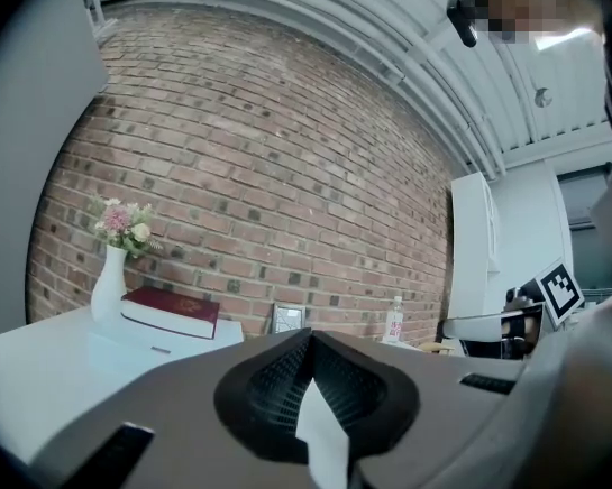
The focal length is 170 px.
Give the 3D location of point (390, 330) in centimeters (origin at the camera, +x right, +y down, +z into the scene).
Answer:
(33.3, 34.7, 59.3)

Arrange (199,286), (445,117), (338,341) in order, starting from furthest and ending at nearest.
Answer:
(445,117) → (199,286) → (338,341)

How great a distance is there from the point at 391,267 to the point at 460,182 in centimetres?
102.0

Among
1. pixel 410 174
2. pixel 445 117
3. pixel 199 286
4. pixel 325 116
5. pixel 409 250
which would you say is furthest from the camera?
pixel 445 117

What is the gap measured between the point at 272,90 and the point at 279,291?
84.0cm

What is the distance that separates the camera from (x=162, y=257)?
16.68 inches

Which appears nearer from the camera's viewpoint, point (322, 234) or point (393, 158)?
point (322, 234)

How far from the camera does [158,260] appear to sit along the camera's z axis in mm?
419

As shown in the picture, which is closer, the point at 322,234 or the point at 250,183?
the point at 250,183

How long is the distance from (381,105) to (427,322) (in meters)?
1.474

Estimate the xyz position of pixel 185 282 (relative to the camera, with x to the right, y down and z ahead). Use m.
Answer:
(-0.360, 0.113, 0.447)

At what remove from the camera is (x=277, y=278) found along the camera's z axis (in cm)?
55.9

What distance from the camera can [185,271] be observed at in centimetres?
45.0

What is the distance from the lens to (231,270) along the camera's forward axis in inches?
19.84

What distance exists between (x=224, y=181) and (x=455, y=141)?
217.2 cm

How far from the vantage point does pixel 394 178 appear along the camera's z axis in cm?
83.8

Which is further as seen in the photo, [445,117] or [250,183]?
[445,117]

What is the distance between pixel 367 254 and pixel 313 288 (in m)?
0.294

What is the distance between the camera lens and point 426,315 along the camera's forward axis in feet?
2.931

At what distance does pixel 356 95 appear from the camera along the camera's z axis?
0.790 metres

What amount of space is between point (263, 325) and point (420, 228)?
0.993 metres

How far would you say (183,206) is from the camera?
456 millimetres

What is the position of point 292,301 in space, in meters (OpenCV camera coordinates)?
(-0.048, 0.197, 0.573)
